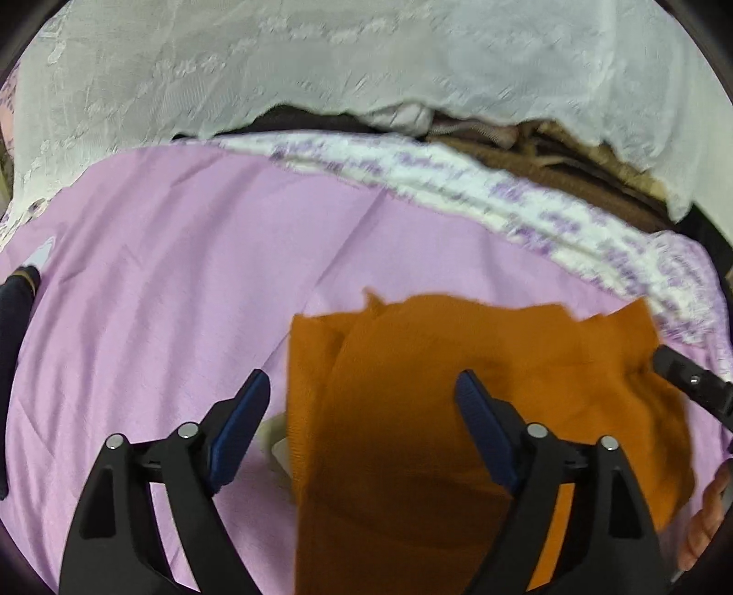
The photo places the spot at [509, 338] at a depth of 15.4 cm.
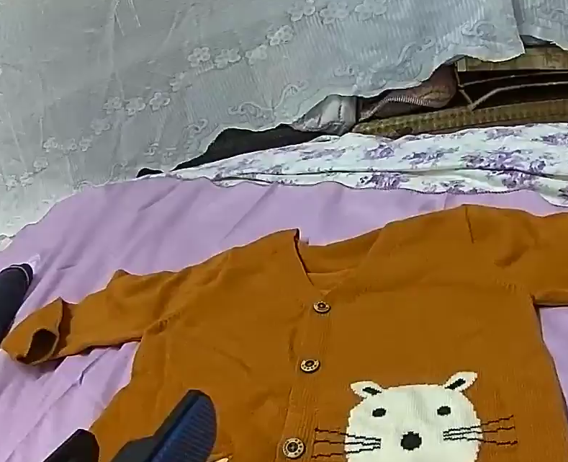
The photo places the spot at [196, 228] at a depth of 58.5 cm.
